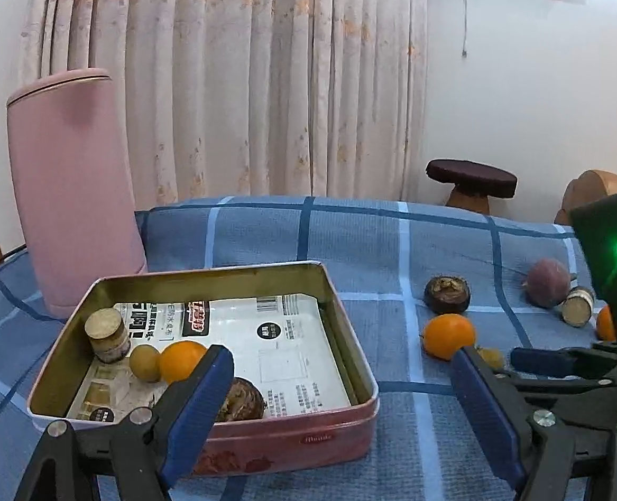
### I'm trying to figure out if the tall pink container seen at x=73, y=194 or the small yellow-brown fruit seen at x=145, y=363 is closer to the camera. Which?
The small yellow-brown fruit

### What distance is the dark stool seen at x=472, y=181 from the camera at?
Approx. 176.1 centimetres

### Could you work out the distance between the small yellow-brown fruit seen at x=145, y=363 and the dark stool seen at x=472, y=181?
Approx. 197.8 centimetres

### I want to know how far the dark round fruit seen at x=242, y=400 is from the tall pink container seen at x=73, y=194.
Approx. 22.8 centimetres

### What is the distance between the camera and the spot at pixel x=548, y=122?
Approx. 174.5 centimetres

